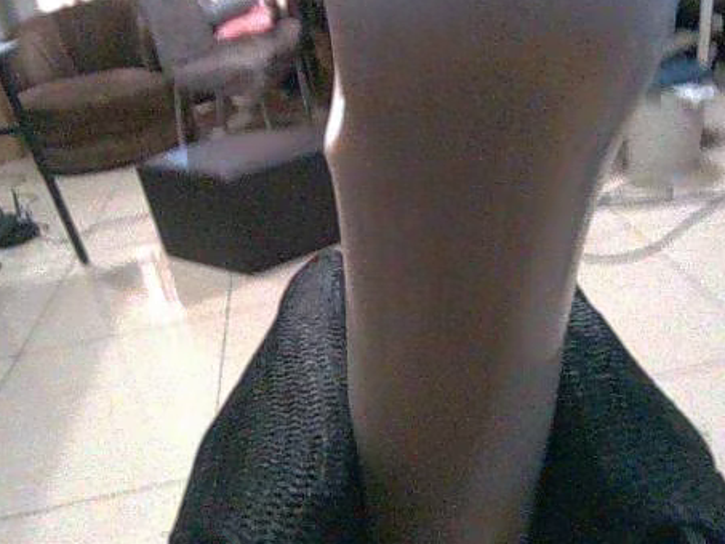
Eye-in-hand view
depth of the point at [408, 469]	6.1 cm
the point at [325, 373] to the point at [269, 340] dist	1.1 cm
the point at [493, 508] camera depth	6.3 cm
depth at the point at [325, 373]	6.2 cm
